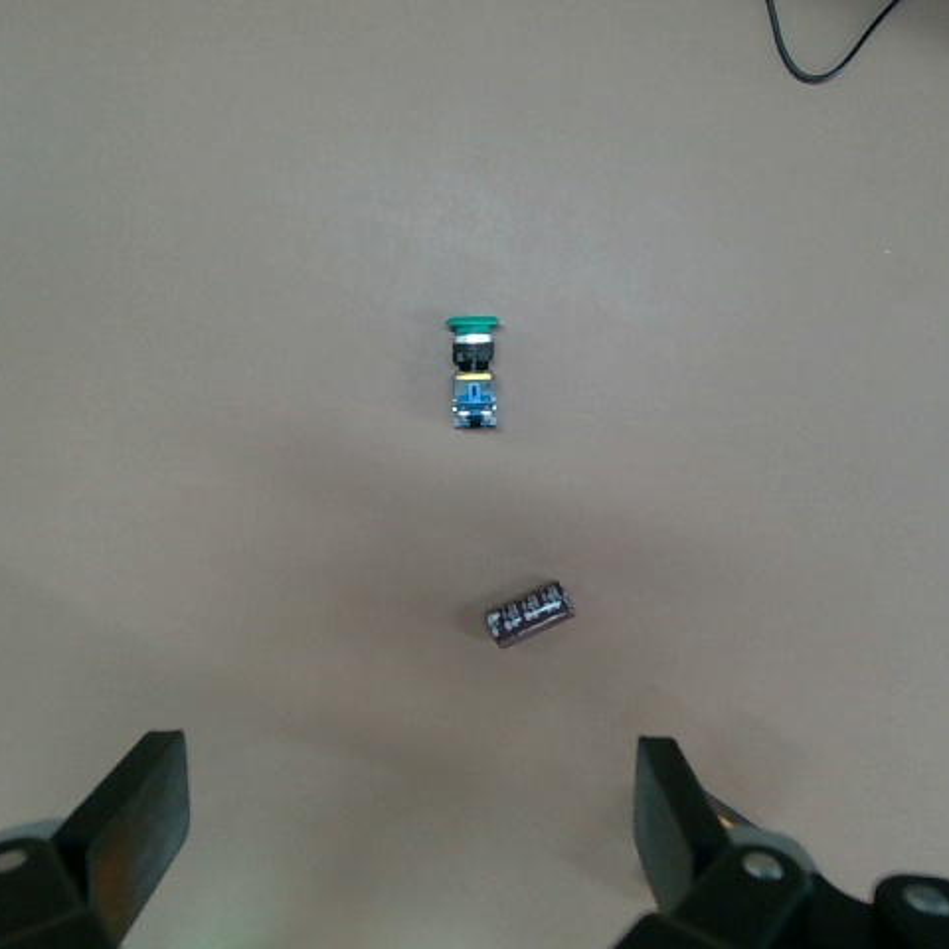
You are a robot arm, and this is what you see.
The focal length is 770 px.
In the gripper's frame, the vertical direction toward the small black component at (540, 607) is down.
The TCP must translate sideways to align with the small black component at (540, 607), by 6.7cm to the right.
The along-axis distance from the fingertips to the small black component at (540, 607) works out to 39.7cm.
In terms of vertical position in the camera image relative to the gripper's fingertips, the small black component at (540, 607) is further up.
